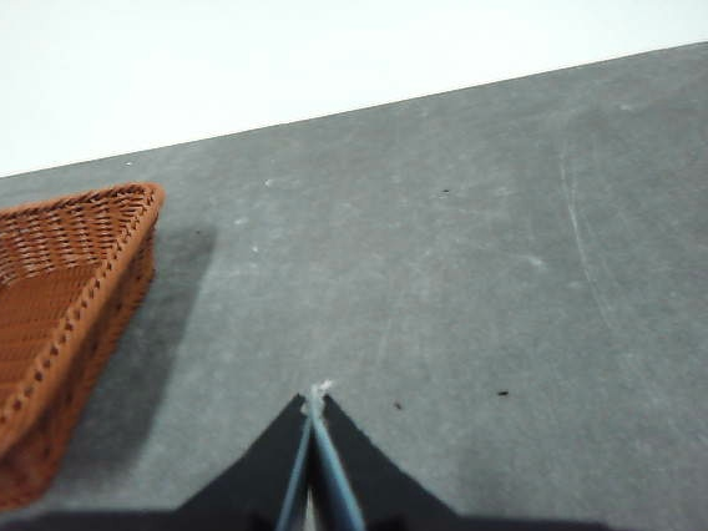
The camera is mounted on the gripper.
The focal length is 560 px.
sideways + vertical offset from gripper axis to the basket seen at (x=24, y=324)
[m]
Left: 0.218 meters, down: 0.098 meters.
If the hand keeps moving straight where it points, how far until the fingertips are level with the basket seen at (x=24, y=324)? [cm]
26.8 centimeters.
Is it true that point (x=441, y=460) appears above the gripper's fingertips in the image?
No.
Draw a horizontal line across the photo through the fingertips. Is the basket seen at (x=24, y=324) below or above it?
Above.
